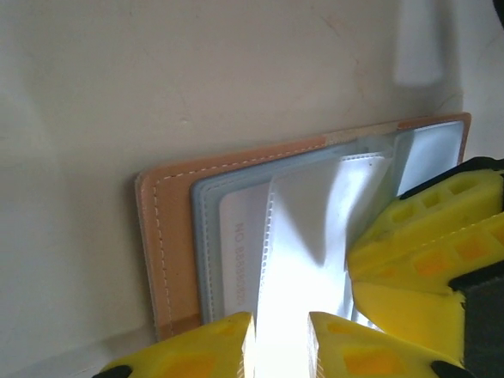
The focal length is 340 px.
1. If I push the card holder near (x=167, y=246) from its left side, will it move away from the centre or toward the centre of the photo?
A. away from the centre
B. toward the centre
B. toward the centre
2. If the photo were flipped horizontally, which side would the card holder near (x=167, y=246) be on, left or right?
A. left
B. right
B. right
